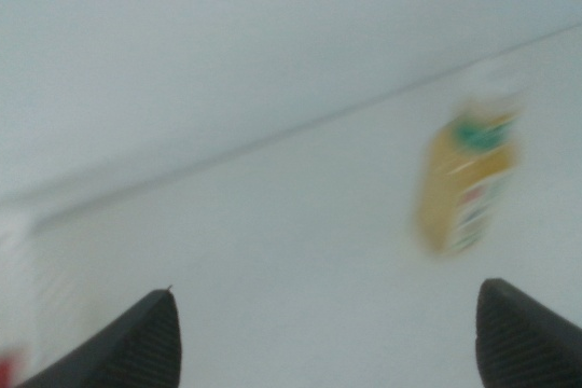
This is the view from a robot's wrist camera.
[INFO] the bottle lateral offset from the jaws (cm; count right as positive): +12
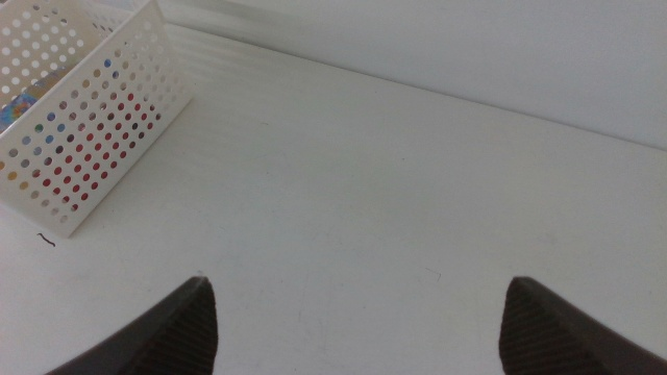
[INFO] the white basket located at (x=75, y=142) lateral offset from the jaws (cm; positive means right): -26
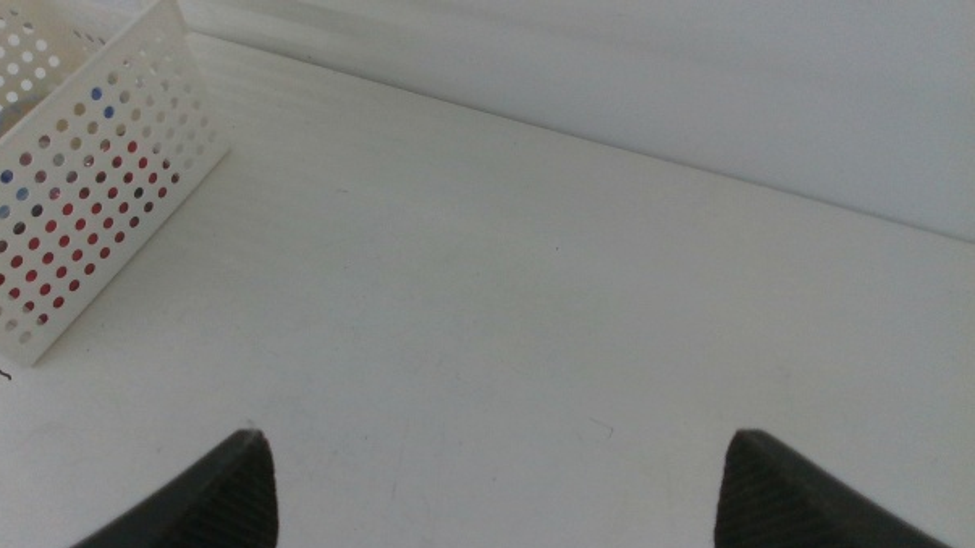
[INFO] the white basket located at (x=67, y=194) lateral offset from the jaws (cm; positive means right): -26
